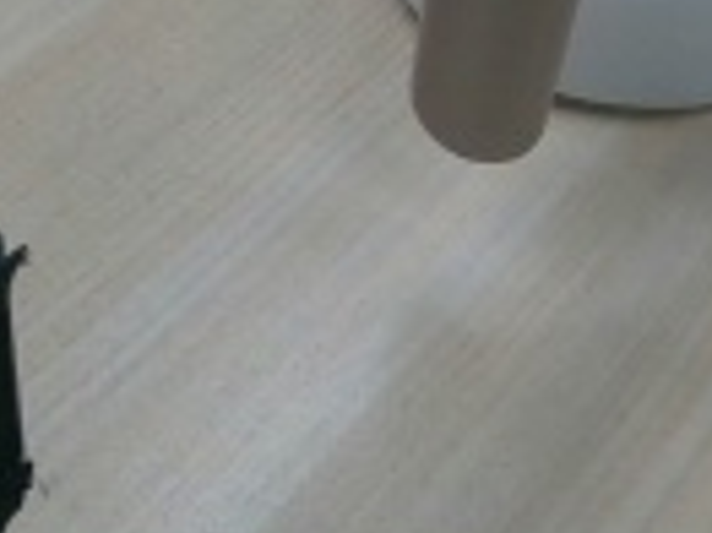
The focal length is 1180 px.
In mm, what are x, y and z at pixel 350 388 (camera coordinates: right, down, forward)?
(-1, 16, 155)

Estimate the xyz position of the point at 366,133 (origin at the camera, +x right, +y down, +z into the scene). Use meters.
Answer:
(0.002, -0.021, 0.181)

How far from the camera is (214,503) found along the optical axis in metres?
0.145

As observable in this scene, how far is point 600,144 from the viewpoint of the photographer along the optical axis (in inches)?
7.15

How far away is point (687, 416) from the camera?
155 mm

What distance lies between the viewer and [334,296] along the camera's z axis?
0.164m

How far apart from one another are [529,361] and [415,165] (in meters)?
0.037

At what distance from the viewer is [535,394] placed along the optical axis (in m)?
0.156

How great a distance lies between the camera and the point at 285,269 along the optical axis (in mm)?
166

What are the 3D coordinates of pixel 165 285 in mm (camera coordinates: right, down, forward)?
(-26, 2, 164)

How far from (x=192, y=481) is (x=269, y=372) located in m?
0.018

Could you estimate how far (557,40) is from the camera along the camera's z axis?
0.440 ft

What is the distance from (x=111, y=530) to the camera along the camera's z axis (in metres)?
0.143

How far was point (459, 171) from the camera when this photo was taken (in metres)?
0.178

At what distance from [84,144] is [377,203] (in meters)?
0.045

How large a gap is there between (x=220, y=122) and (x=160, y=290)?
32mm
